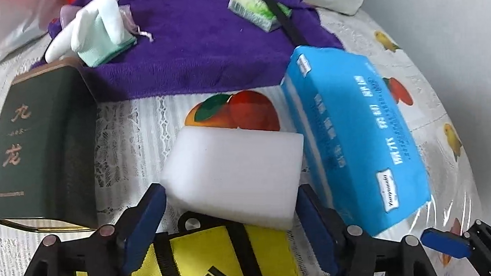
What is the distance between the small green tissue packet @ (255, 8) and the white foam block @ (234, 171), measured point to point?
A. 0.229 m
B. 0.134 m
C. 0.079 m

A

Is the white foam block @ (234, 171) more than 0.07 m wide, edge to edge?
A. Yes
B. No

B

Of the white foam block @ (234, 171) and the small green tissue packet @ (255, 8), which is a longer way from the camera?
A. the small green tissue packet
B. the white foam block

A

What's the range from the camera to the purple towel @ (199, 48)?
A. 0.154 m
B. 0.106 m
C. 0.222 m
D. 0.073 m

C

